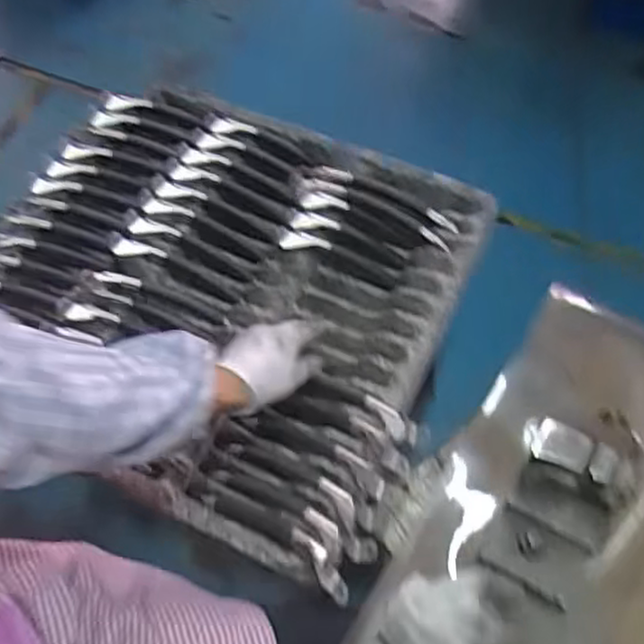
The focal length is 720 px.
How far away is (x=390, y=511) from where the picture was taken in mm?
741

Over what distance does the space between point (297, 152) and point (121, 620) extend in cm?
65.6

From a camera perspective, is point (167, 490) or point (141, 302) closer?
point (167, 490)

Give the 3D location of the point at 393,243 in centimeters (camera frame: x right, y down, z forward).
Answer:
(9.3, -10.3, 94.5)

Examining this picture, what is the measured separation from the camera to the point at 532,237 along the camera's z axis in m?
1.62

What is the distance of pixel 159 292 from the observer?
902mm

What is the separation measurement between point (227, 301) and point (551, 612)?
22.11 inches

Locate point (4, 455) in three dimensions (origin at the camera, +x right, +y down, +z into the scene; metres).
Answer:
(-0.199, 0.083, 0.448)

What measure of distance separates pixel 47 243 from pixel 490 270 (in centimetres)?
101.9

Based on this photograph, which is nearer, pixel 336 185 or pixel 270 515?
pixel 270 515

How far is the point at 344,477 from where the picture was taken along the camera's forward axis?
763 mm

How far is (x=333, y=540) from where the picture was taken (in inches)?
27.91

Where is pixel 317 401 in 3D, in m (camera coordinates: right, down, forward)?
(-0.005, 0.092, 0.833)

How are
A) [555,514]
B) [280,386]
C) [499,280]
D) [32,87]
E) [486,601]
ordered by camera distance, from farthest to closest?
1. [32,87]
2. [499,280]
3. [280,386]
4. [555,514]
5. [486,601]

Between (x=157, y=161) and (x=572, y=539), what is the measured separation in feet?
2.47

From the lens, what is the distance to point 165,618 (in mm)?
579

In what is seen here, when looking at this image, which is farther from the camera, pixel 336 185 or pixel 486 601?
pixel 336 185

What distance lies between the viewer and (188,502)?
761 millimetres

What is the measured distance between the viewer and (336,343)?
35.79 inches

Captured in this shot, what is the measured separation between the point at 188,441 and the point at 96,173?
1.337 feet

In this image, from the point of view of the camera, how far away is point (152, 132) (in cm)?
101.2

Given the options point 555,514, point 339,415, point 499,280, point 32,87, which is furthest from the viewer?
point 32,87

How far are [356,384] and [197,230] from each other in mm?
305
